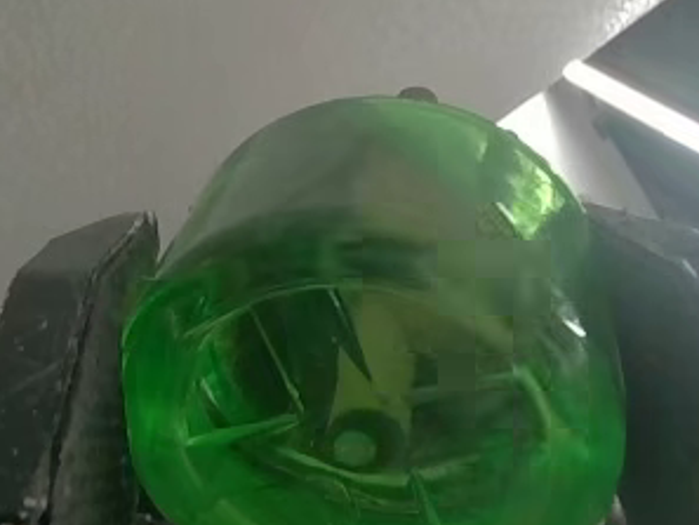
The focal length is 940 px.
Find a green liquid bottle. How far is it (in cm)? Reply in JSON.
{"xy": [373, 387], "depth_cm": 7.3}
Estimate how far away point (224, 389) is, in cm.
7.6
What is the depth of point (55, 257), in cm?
8.0
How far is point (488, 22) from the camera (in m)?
0.798
